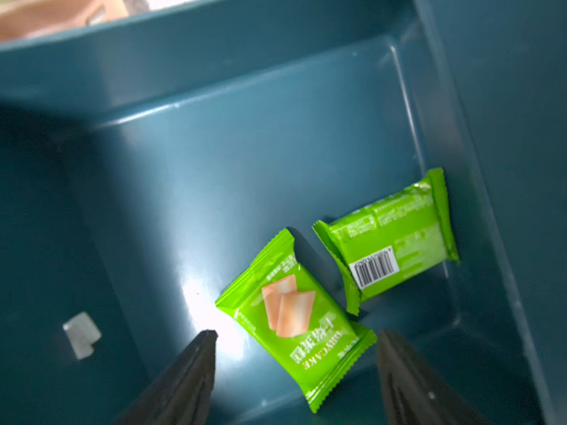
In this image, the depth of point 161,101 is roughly 0.14 m.
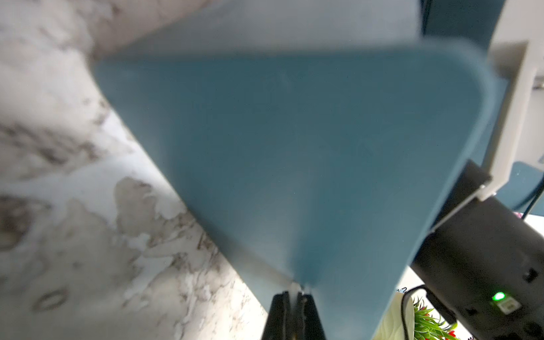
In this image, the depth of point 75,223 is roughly 0.05 m.
